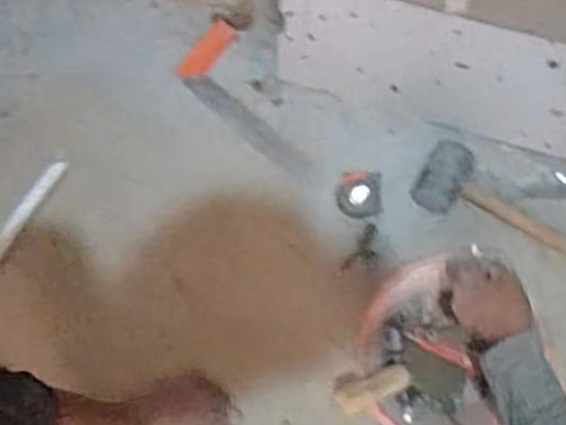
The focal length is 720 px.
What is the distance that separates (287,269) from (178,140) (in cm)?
28.3

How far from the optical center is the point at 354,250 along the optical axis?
1.143 meters

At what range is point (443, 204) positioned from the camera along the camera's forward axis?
109.1cm

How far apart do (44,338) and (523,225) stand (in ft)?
2.493

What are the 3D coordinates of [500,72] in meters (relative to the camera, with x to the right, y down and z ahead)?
(0.318, -0.204, 1.022)

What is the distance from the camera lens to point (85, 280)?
1.183 metres

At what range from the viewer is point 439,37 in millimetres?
1014

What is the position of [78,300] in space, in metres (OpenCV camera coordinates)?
(-0.324, 0.138, 1.177)

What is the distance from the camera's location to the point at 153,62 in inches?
48.94

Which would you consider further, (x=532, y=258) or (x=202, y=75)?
(x=202, y=75)

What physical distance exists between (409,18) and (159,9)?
481 mm

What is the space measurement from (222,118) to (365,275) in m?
0.355

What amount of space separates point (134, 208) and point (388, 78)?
1.522 feet

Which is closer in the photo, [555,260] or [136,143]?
[555,260]

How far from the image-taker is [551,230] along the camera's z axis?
42.41 inches

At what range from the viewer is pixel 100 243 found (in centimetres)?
118.9

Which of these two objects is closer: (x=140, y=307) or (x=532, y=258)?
(x=532, y=258)

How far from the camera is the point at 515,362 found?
2.617 ft

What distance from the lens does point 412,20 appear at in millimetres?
1005

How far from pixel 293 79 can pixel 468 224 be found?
36.8 cm

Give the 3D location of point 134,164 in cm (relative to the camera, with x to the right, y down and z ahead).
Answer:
(-24.5, -8.0, 120.4)
